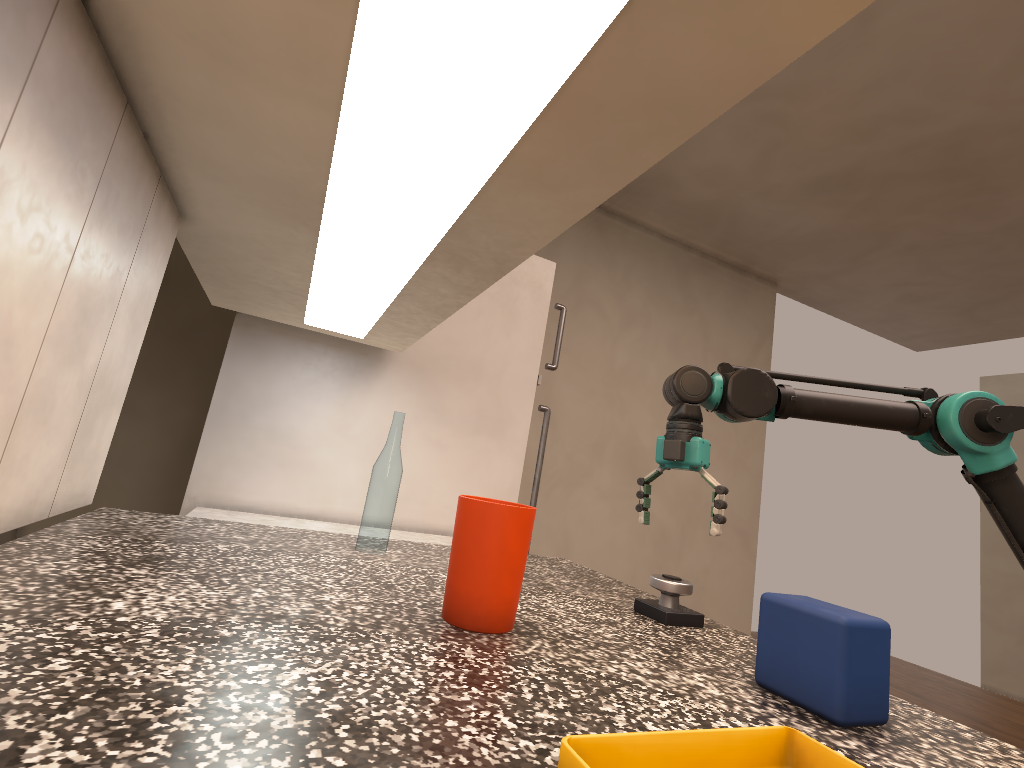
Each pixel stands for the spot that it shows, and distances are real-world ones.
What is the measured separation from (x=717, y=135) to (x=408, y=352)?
1806 millimetres

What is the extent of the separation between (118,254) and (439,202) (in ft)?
1.429

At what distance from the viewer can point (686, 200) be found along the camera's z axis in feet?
9.611

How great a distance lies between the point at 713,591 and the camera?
3.217 m

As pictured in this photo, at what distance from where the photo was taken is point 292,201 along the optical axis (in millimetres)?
775

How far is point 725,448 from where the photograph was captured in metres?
3.382

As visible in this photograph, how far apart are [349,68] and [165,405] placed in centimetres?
212.0

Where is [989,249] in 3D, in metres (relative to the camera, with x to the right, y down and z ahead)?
(2.743, -0.773, 2.900)

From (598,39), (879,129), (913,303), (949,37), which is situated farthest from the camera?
(913,303)

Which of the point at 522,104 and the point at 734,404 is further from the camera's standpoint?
the point at 734,404

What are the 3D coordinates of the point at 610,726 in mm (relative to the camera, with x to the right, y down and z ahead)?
(70, 242, 357)

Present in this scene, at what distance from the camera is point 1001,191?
2.432 m

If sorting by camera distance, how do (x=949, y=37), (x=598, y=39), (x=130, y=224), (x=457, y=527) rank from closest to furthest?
(x=598, y=39), (x=457, y=527), (x=130, y=224), (x=949, y=37)

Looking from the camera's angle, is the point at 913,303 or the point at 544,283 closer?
the point at 544,283

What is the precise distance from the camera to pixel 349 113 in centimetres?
54.8

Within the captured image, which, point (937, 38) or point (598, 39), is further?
point (937, 38)

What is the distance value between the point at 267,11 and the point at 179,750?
21.26 inches

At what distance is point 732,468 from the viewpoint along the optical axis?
339.0cm

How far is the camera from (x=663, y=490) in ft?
10.286

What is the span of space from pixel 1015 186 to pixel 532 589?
10.200 feet

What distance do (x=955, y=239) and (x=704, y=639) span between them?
3.371 meters

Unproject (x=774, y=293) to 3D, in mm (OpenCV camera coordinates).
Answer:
(1943, -670, 3738)

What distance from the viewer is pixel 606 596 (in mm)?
815
